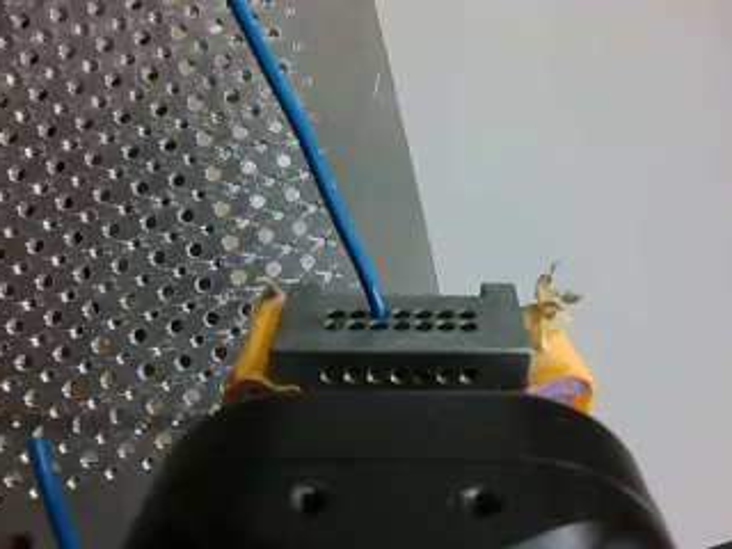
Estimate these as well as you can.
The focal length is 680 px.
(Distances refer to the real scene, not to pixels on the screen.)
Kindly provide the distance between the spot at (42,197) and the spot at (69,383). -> around 10.1 centimetres
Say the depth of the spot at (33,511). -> around 37.8 centimetres
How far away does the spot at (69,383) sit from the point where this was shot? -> around 38.3 centimetres
